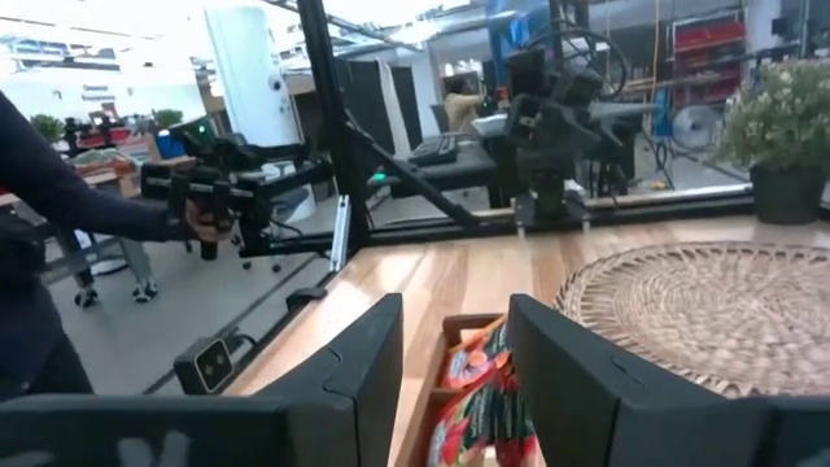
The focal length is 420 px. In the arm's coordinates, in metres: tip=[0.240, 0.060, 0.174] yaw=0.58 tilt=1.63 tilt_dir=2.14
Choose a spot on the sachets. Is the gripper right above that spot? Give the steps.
Sachets: pixel (479, 388)
Going straight down, the gripper lands: below the picture
Error right in the picture ≈ 0.014 m
Error up in the picture ≈ 0.137 m
Picture right, in the arm's axes = (cos(yaw), sin(yaw)) = (cos(0.58), sin(0.58)) = (0.836, 0.548)
Picture up, in the arm's axes = (-sin(yaw), cos(yaw)) = (-0.548, 0.836)
Move = error right · picture right + error up · picture up = 0.014 · (0.836, 0.548) + 0.137 · (-0.548, 0.836) = (-0.063, 0.122) m
Target = tip + move = (0.240, 0.060) + (-0.063, 0.122) = (0.177, 0.182) m
Length of the move = √((-0.063)² + 0.122²) = 0.137 m
Lined up (within 0.02 m)? 0.137 ≥ 0.02, so no
